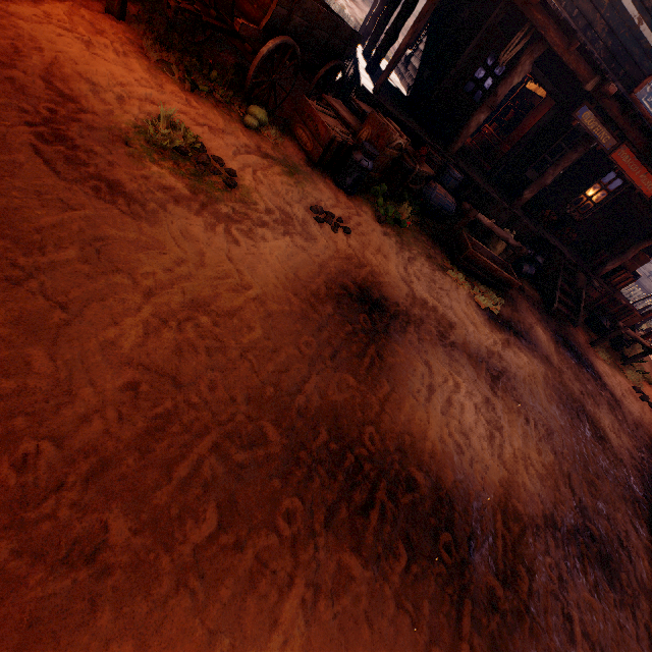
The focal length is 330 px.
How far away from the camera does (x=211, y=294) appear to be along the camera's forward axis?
2.73 meters

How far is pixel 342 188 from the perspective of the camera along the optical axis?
18.2 feet

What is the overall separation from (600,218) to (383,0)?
10403 millimetres

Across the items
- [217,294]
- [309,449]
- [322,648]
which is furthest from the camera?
[217,294]

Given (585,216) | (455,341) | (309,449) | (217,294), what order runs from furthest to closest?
(585,216), (455,341), (217,294), (309,449)

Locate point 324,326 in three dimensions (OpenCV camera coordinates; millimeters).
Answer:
(-15, 5, 3307)

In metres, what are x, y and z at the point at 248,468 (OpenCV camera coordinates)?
(-0.50, 0.91, 2.09)

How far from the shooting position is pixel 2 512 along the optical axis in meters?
1.41

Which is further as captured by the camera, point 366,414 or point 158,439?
point 366,414

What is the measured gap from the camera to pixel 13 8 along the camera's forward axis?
137 inches

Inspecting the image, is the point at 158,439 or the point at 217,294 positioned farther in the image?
the point at 217,294

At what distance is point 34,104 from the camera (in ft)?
9.43

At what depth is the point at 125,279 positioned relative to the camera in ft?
7.75

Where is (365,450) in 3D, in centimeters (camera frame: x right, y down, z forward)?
(32, 102, 266)

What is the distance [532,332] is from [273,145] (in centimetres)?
627

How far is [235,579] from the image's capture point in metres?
1.72

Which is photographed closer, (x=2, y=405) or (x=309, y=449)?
(x=2, y=405)

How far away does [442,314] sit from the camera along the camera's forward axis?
4969mm

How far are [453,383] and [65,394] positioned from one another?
12.3ft

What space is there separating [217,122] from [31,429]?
444cm

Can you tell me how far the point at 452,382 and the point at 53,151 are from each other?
453cm

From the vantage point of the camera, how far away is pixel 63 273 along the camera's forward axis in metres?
2.15

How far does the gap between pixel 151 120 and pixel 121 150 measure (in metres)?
0.86
